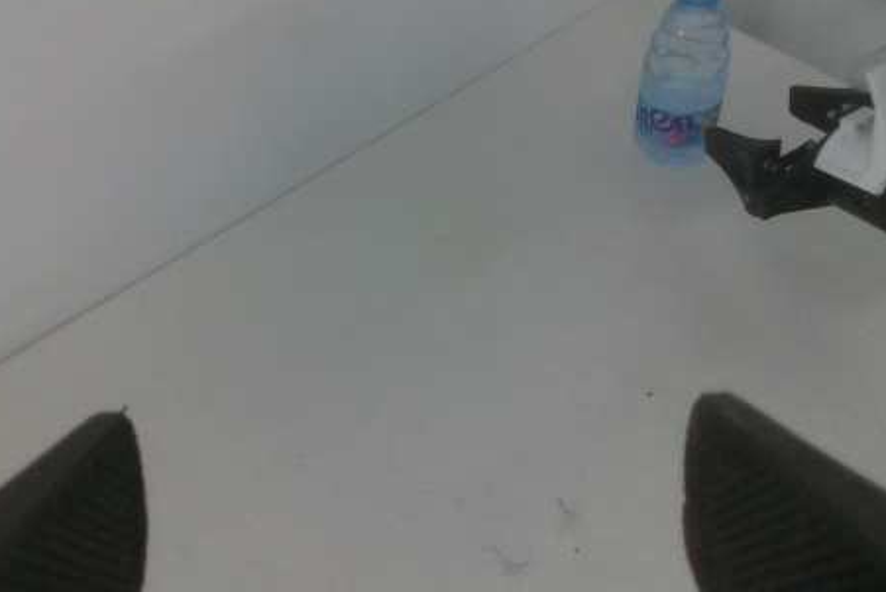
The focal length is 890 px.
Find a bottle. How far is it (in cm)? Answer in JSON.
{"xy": [682, 63], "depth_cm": 66.5}
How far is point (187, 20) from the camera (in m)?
0.620
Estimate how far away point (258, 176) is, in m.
0.751
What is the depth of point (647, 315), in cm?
64.3
